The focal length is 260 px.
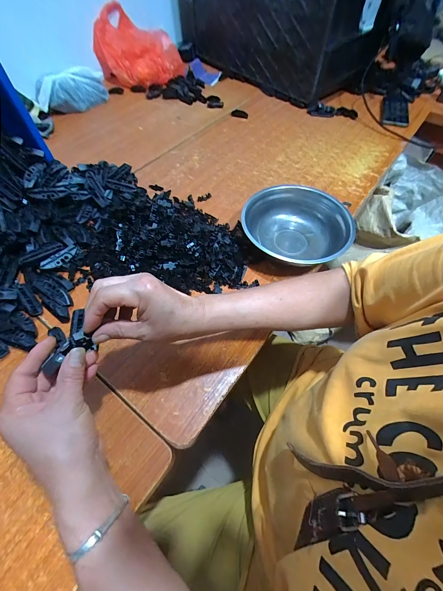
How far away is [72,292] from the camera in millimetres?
461

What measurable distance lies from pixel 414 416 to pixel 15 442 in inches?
12.85

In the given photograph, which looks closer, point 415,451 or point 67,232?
point 415,451

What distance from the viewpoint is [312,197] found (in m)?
0.541

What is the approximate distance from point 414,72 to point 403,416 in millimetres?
1296

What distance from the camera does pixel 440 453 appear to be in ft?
0.574

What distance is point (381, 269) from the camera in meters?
0.288

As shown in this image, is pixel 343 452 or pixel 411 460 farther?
pixel 343 452

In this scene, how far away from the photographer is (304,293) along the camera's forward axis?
0.323m

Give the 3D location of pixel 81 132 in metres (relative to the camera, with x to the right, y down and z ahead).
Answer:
(-0.413, -0.480, 0.762)

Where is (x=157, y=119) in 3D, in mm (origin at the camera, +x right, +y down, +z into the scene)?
(-201, -554, 814)

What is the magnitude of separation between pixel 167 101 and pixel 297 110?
0.441 m

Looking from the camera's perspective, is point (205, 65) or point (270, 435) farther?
point (205, 65)

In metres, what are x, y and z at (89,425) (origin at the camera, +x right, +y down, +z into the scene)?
(-0.124, 0.122, 0.243)

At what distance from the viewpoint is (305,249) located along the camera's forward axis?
20.55 inches

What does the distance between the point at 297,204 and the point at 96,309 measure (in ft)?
1.491

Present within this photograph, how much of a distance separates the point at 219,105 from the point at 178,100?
0.472 feet

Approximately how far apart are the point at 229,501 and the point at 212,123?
0.954 metres

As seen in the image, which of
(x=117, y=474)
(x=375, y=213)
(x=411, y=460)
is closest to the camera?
(x=411, y=460)

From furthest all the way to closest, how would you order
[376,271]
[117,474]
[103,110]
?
1. [103,110]
2. [117,474]
3. [376,271]

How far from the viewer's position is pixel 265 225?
0.551m

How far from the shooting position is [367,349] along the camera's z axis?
0.265m

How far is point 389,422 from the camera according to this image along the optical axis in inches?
8.08
